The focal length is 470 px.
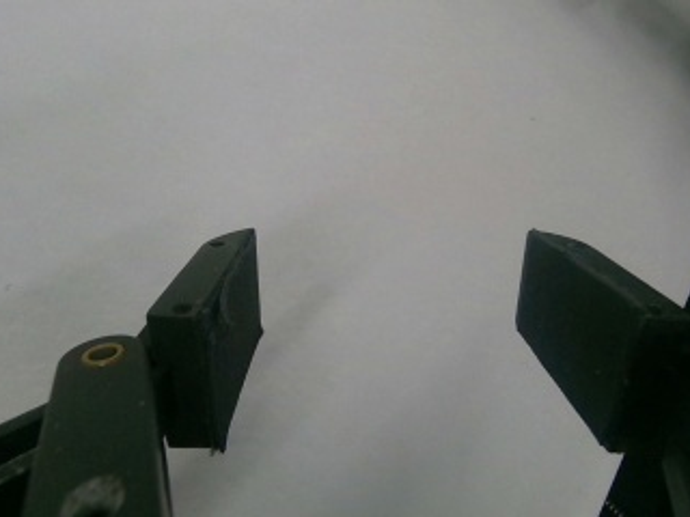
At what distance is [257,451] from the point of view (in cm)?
13.5

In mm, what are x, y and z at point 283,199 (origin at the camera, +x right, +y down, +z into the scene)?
(-22, -21, 169)

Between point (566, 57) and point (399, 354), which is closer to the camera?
point (399, 354)

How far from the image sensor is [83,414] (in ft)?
0.185

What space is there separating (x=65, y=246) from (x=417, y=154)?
136mm

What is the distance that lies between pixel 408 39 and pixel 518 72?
0.213ft

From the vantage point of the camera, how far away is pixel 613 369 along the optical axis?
0.250 feet

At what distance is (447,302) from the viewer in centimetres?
17.7

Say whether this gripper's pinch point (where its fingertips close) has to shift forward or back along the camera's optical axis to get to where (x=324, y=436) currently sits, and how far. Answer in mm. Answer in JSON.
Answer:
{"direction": "forward", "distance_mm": 31}

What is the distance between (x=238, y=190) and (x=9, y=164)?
6.9 cm

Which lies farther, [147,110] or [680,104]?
[680,104]

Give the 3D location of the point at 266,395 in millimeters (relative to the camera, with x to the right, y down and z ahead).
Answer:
(-24, 42, 142)

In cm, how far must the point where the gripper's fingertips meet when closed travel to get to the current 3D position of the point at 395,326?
5.7

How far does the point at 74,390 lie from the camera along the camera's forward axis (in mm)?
61

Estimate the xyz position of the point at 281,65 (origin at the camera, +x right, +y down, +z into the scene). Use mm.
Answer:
(-26, -80, 192)

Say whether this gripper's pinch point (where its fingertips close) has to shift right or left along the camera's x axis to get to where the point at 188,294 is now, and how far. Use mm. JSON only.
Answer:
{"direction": "left", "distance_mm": 35}

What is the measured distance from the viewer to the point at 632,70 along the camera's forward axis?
0.288 metres

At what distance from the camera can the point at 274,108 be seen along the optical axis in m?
0.183

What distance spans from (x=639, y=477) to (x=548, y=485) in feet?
0.153

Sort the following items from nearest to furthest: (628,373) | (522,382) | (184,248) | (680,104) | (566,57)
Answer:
(628,373) < (184,248) < (522,382) < (566,57) < (680,104)

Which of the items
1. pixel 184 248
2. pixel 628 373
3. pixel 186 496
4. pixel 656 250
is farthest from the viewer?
pixel 656 250

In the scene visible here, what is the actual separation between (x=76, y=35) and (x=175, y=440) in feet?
0.518

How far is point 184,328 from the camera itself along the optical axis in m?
0.069

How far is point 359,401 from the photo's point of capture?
0.496ft

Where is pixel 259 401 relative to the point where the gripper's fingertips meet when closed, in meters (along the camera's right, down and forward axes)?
(-0.035, 0.037, 0.028)

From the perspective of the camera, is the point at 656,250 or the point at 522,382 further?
the point at 656,250
